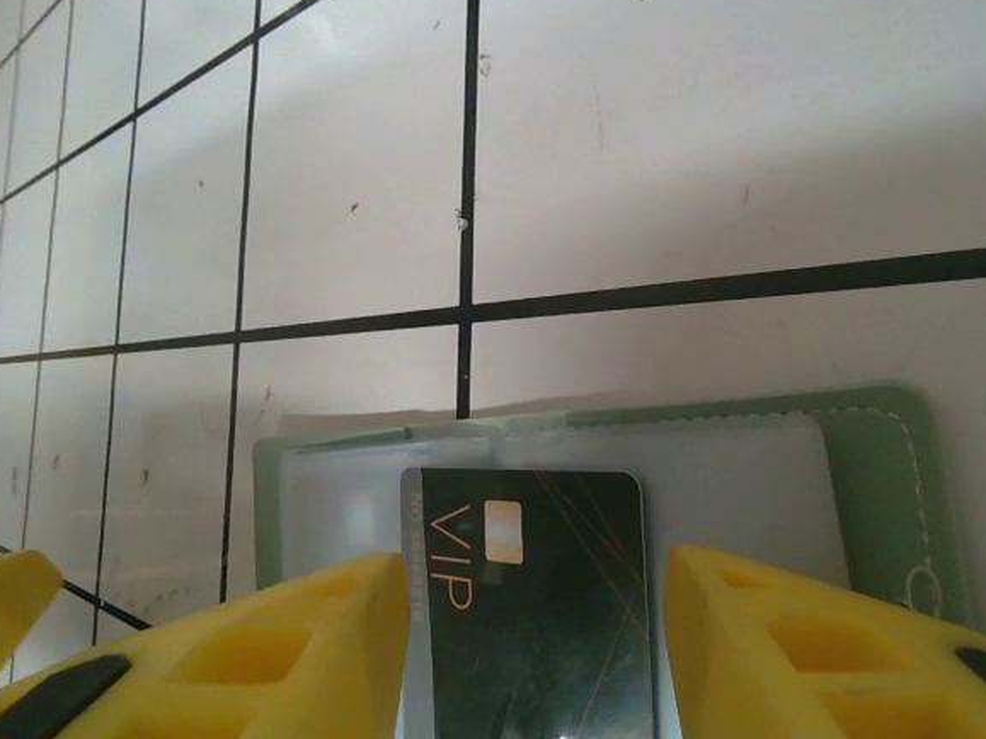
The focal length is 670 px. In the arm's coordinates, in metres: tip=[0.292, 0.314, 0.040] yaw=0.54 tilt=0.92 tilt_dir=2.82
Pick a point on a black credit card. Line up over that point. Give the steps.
Black credit card: at (554, 535)
Where the gripper would land: (632, 563)
Offset right in the image ≈ -0.016 m
Offset up in the image ≈ 0.004 m
Image right, in the arm's axes = (cos(yaw), sin(yaw)) = (cos(0.54), sin(0.54)) = (0.858, 0.514)
Image up, in the arm's axes = (-sin(yaw), cos(yaw)) = (-0.514, 0.858)
Move = offset right · image right + offset up · image up = -0.016 · (0.858, 0.514) + 0.004 · (-0.514, 0.858) = (-0.016, -0.005) m
Target = tip + move = (0.292, 0.314) + (-0.016, -0.005) = (0.276, 0.309) m
Distance to move = √((-0.016)² + (-0.005)²) = 0.017 m
Lined up to begin with (within 0.02 m)? 0.017 < 0.02, so yes
